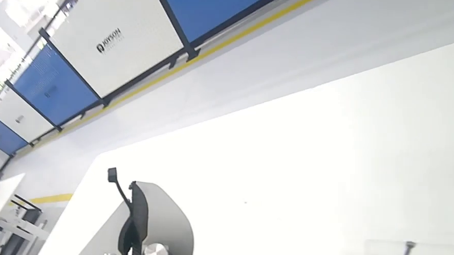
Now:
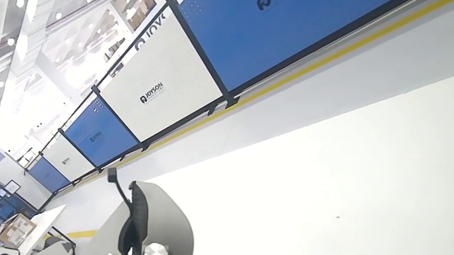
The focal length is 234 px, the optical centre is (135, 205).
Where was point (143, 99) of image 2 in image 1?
[100, 48]
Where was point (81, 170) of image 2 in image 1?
[39, 130]
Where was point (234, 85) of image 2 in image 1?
[195, 35]
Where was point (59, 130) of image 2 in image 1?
[7, 82]
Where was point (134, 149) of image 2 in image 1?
[95, 106]
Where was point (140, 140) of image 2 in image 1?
[100, 95]
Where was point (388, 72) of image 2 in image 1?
[334, 32]
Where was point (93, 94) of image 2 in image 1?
[42, 39]
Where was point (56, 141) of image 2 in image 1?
[5, 95]
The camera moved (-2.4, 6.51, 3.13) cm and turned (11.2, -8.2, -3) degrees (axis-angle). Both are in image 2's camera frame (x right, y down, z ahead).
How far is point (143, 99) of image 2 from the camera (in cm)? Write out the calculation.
In image 1: (100, 48)
Lens distortion: small
Without the rotation = (100, 48) rotated by (-11.2, 8.2, 3) degrees = (142, 108)
Disparity in y = 108 − 99 = 9 px, too small to triangulate
Depth ≈ 279.9 cm
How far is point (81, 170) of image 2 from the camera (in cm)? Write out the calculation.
In image 1: (39, 130)
Lens distortion: small
Without the rotation = (39, 130) rotated by (-11.2, 8.2, 3) degrees = (82, 177)
Disparity in y = 177 − 170 = 7 px, too small to triangulate
Depth ≈ 441.4 cm
